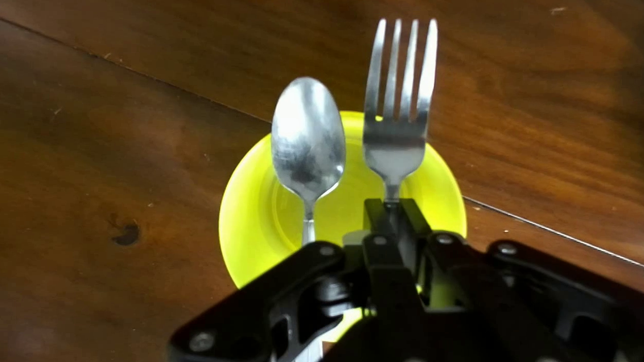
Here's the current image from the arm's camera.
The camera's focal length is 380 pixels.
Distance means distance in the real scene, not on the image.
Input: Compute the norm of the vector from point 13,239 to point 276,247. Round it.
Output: 17 centimeters.
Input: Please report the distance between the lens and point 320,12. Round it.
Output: 20 centimeters.
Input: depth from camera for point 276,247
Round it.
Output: 23 centimeters.
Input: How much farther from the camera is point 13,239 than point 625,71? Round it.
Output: 3 centimeters.
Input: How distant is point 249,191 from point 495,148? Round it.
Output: 14 centimeters.
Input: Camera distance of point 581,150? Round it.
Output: 22 centimeters.
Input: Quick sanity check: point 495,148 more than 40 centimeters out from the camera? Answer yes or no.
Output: No.
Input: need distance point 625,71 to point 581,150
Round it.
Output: 5 centimeters.
